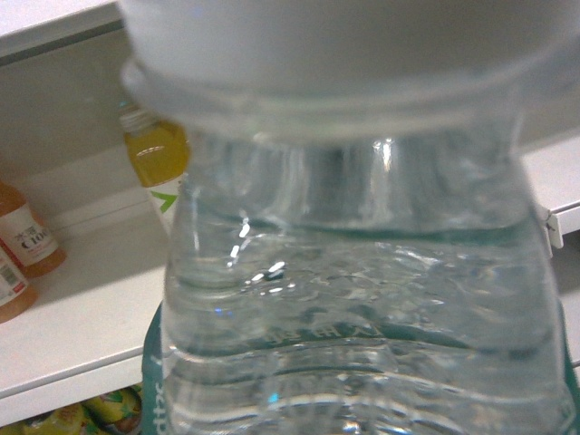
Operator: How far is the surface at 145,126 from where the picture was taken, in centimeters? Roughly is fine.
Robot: 43 cm
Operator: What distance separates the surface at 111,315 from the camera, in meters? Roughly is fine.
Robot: 0.41 m
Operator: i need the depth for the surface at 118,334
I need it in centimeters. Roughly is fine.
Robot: 38 cm
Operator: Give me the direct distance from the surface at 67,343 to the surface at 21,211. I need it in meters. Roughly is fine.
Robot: 0.25 m
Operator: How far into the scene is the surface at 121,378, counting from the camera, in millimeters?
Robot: 356 mm
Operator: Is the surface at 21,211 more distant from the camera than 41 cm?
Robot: yes
